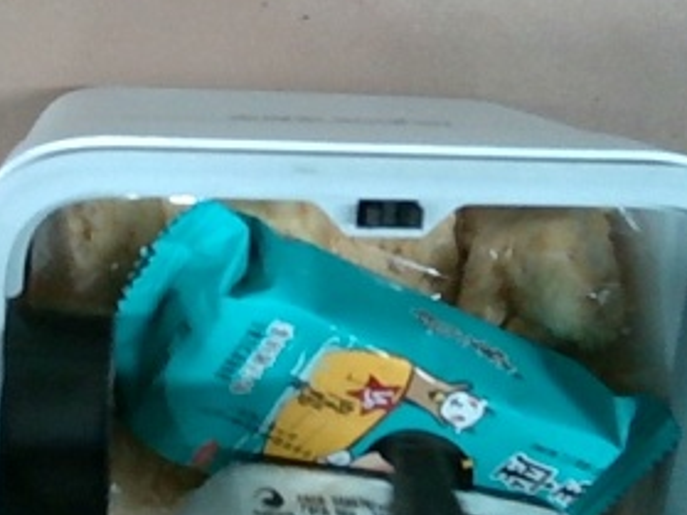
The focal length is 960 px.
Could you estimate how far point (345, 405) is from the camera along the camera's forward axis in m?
0.186

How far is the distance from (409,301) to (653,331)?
0.056 meters

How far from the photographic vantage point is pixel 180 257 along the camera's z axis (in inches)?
7.00

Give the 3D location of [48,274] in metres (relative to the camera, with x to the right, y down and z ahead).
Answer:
(-0.060, 0.004, 0.189)

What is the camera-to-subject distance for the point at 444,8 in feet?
0.919

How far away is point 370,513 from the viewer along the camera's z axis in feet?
0.593

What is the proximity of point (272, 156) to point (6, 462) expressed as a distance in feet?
0.221

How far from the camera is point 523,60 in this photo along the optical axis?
29.0 cm

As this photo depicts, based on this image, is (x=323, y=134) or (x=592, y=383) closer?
(x=323, y=134)

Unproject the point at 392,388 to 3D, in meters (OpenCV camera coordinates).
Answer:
(0.009, 0.024, 0.186)

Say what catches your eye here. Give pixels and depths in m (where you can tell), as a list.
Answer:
- teal packet [387,388]: 0.185 m
- black tape ring [55,457]

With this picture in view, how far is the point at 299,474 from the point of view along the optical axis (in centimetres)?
18.8

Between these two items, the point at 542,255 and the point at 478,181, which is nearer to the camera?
the point at 478,181

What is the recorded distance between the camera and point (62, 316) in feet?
0.537

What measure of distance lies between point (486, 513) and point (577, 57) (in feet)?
0.509

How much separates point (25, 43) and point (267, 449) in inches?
5.49

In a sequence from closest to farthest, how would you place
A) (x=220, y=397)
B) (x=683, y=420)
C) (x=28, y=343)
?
1. (x=28, y=343)
2. (x=220, y=397)
3. (x=683, y=420)

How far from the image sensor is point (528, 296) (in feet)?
0.733
